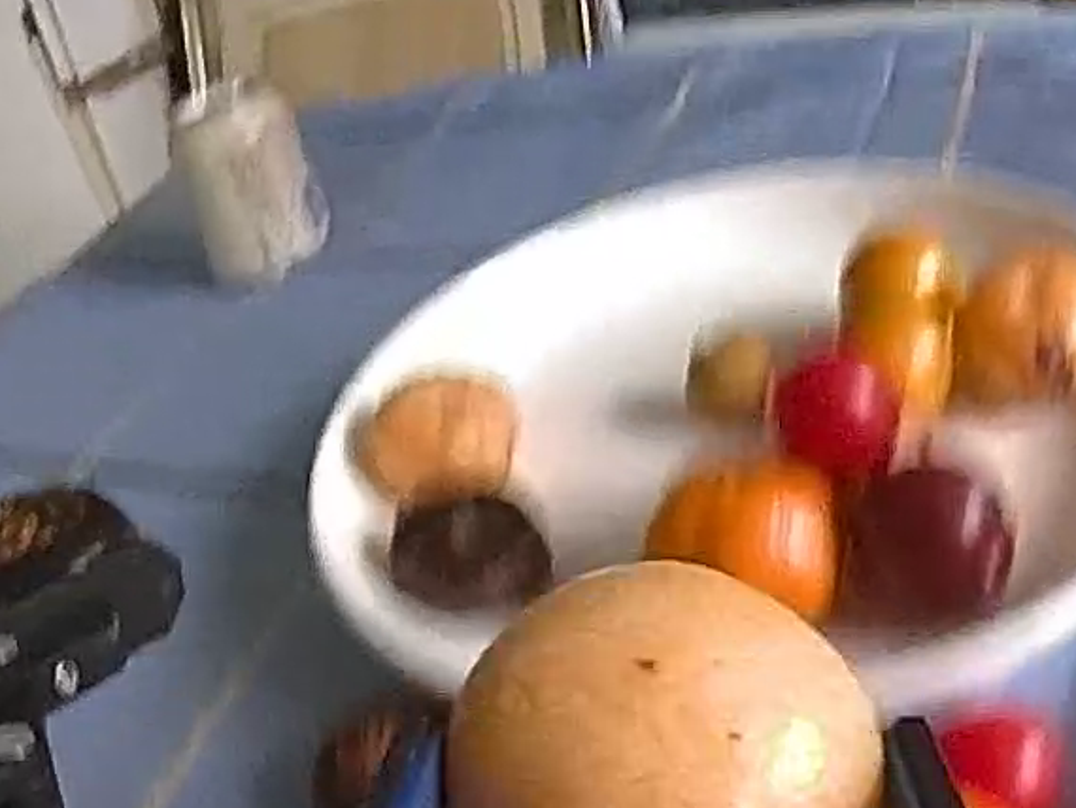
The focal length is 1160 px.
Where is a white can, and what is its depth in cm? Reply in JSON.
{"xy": [261, 212], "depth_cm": 53.1}
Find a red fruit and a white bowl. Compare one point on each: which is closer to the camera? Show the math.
Red fruit: pixel (839, 408), depth ≈ 25.6 cm
White bowl: pixel (586, 316), depth ≈ 41.0 cm
Compare the depths: 25.6 < 41.0
Closer: red fruit
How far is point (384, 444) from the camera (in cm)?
33.4
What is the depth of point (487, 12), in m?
1.38
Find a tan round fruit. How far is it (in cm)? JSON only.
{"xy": [659, 750], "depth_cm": 10.0}
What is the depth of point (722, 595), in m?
0.12
